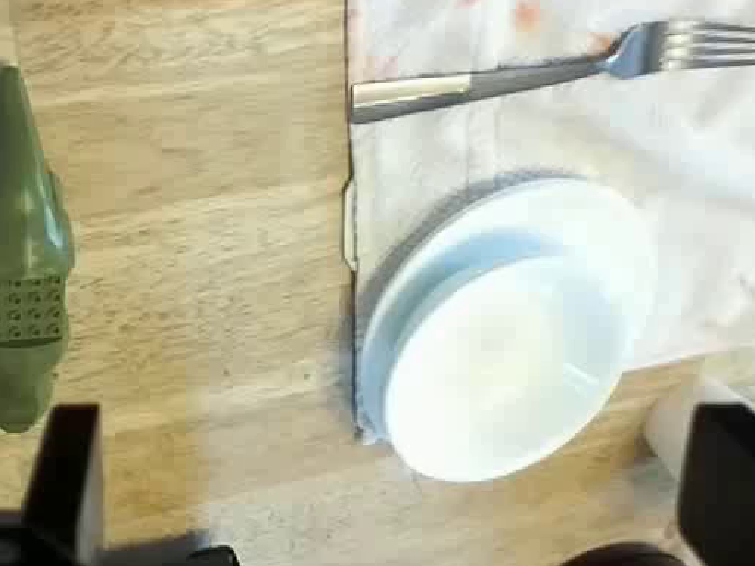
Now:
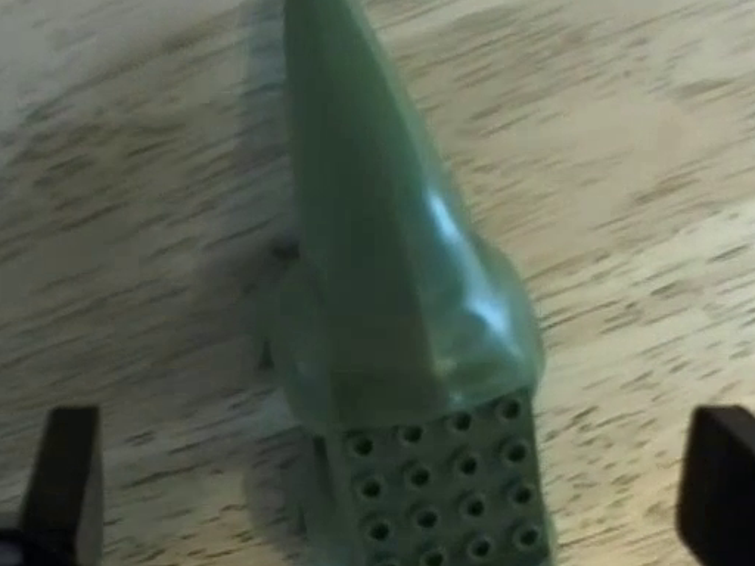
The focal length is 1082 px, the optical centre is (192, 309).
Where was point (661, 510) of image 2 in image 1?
[126, 328]
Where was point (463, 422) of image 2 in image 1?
[37, 282]
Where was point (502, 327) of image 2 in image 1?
[59, 246]
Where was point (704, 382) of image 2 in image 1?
[153, 275]
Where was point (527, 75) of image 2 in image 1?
[98, 131]
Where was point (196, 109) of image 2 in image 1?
out of view
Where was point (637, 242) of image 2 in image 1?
[134, 209]
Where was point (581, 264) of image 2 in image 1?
[108, 214]
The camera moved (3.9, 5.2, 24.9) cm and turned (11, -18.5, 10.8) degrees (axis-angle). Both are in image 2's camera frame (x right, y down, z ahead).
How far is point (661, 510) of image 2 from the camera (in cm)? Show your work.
Same point in image 1: (126, 328)
Lens distortion: small
Without the rotation = (126, 328) rotated by (-11, 18.5, -10.8) degrees = (509, 522)
Parallax in x = 509 - 661 = -152 px
Pixels from centre = 509 - 192 = 317 px
Depth = (focal length · move right - pixels from centre · move ahead) / parallax = (1082 · 3.9 - 317 · 24.9) / (-152) = (4219.8 - 7893.3) / (-152) = -3673.5 / (-152) = 24.2 cm
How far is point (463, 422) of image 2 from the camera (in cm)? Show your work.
Same point in image 1: (37, 282)
Lens distortion: small
Without the rotation = (37, 282) rotated by (-11, 18.5, -10.8) degrees = (407, 489)
Parallax in y = 489 - 422 = 67 px
Pixels from centre = 489 - 309 = 180 px
Depth = (focal length · move down - pixels from centre · move ahead) / parallax = (1082 · 5.2 - 180 · 24.9) / 67 = (5626.4 - 4482) / 67 = 1144.4 / 67 = 17.1 cm
